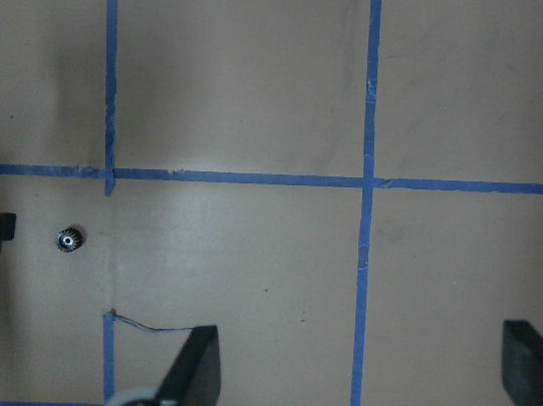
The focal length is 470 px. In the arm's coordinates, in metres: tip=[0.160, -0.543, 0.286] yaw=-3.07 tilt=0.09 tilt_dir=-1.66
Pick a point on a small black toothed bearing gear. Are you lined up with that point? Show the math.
Small black toothed bearing gear: pixel (70, 238)
Spot straight below the gripper: (332, 217)
Gap right in the image ≈ -0.251 m
Gap up in the image ≈ -0.012 m
Image right, in the arm's axes = (cos(yaw), sin(yaw)) = (cos(-3.07), sin(-3.07)) = (-0.997, -0.072)
Image up, in the arm's axes = (-sin(yaw), cos(yaw)) = (0.072, -0.997)
Move = gap right × image right + gap up × image up = -0.251 × (-0.997, -0.072) + (-0.012) × (0.072, -0.997) = (0.249, 0.030) m
Goal = tip + move = (0.160, -0.543) + (0.249, 0.030) = (0.409, -0.513) m
Length of the move = √(0.249² + 0.030²) = 0.251 m
Lined up (within 0.02 m)? 0.251 ≥ 0.02, so no
